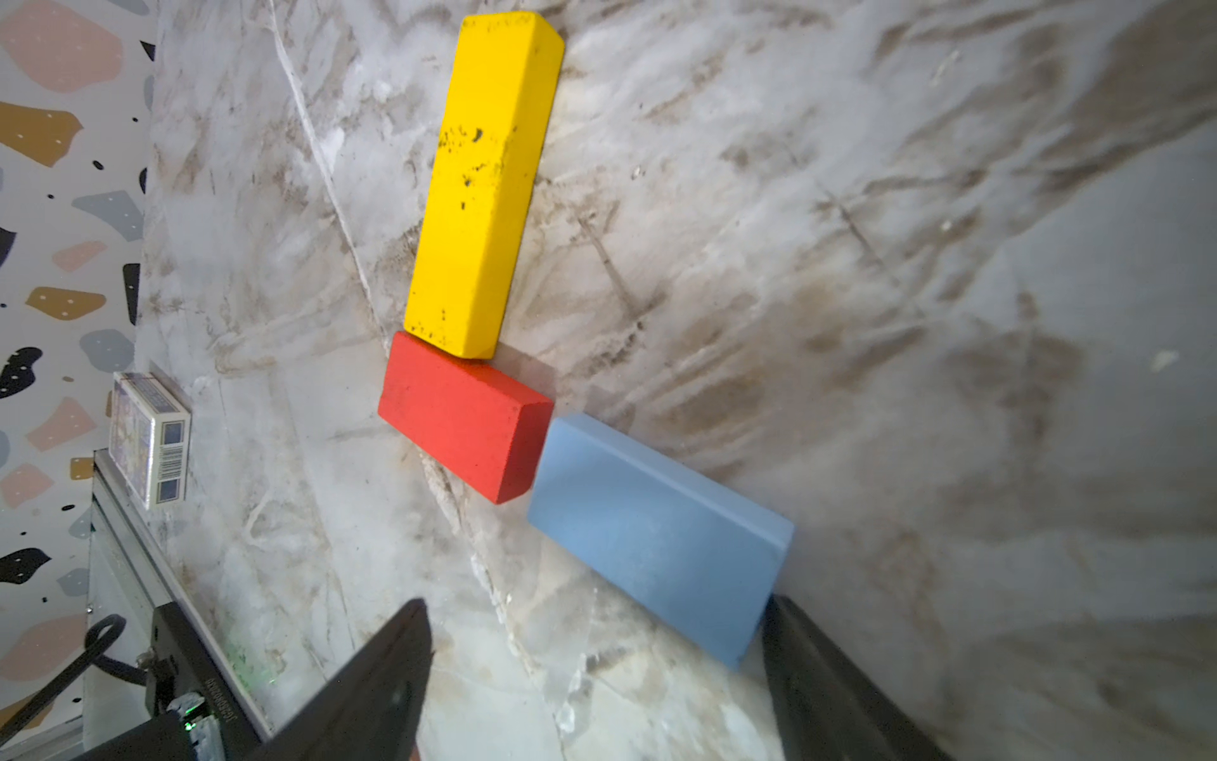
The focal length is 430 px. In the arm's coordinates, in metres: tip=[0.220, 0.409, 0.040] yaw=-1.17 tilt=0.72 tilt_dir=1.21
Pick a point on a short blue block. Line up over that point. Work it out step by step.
Short blue block: at (657, 534)
Spot straight below the gripper: (646, 583)
Offset right in the picture ~ 0.010 m
Offset up in the picture ~ 0.019 m
Picture right, in the arm's axes = (cos(yaw), sin(yaw)) = (cos(-1.17), sin(-1.17)) = (0.390, -0.921)
Picture up, in the arm's axes = (-sin(yaw), cos(yaw)) = (0.921, 0.390)
Move = offset right * picture right + offset up * picture up = 0.010 * (0.390, -0.921) + 0.019 * (0.921, 0.390) = (0.021, -0.002) m
New position = tip + move = (0.220, 0.409) + (0.021, -0.002) = (0.241, 0.407) m
Distance to move = sqrt(0.021**2 + (-0.002)**2) = 0.021 m
Lined up before moving (within 0.02 m)? 0.021 >= 0.02, so no
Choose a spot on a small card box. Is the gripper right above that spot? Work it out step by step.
Small card box: at (150, 448)
Spot straight below the gripper: (646, 583)
Offset right in the picture ~ -0.326 m
Offset up in the picture ~ 0.011 m
Picture right, in the arm's axes = (cos(yaw), sin(yaw)) = (cos(-1.17), sin(-1.17)) = (0.390, -0.921)
Picture up, in the arm's axes = (-sin(yaw), cos(yaw)) = (0.921, 0.390)
Move = offset right * picture right + offset up * picture up = -0.326 * (0.390, -0.921) + 0.011 * (0.921, 0.390) = (-0.117, 0.305) m
New position = tip + move = (0.220, 0.409) + (-0.117, 0.305) = (0.103, 0.714) m
Distance to move = sqrt((-0.117)**2 + 0.305**2) = 0.327 m
Lined up (within 0.02 m)? 0.327 >= 0.02, so no
